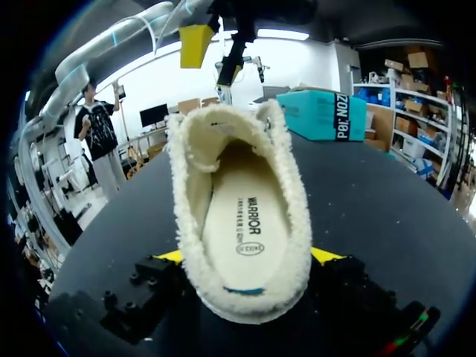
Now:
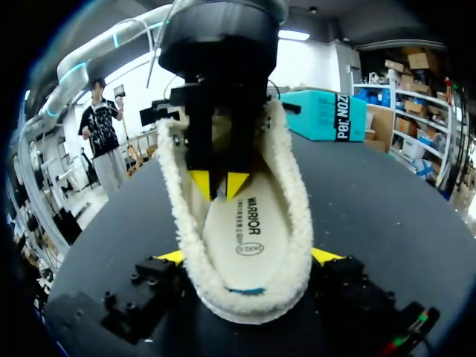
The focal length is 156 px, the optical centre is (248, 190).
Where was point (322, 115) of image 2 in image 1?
[321, 115]
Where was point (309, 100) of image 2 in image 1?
[308, 99]
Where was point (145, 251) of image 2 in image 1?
[145, 251]
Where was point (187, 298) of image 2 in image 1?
[188, 298]
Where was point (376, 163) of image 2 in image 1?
[376, 163]
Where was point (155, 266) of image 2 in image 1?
on the gripper
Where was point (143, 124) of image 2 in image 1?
[144, 125]
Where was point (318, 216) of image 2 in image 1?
[317, 215]
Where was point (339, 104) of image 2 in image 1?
[339, 104]
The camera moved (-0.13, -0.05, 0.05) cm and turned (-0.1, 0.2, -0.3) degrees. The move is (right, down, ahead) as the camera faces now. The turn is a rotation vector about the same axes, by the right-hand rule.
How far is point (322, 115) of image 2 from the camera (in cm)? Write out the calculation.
Same point in image 1: (321, 115)
Lens distortion: too large to triangulate
Depth by eye ≈ 35.8 cm
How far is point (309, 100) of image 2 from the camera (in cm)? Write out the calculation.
Same point in image 1: (308, 99)
Lens distortion: too large to triangulate
Depth by eye ≈ 34.7 cm
